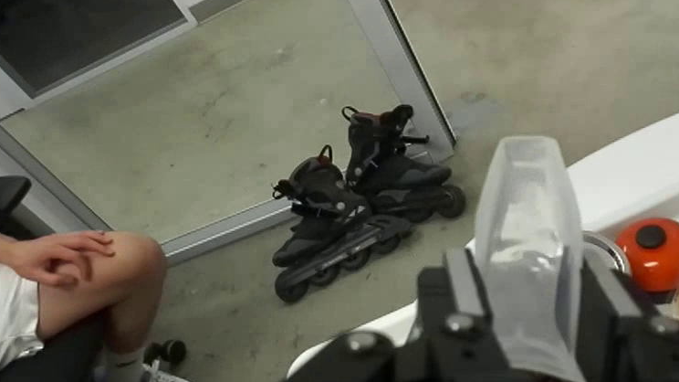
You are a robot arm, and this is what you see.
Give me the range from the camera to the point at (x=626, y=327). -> Approximately 127 millimeters.
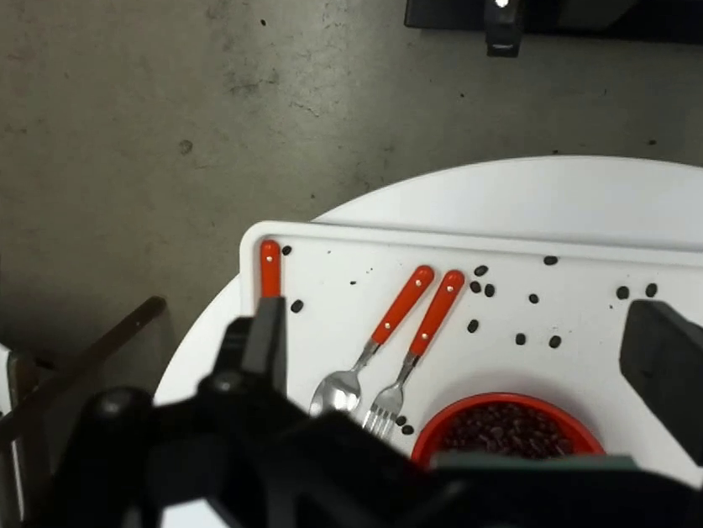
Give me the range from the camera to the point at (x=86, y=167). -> Approximately 1601 millimeters.
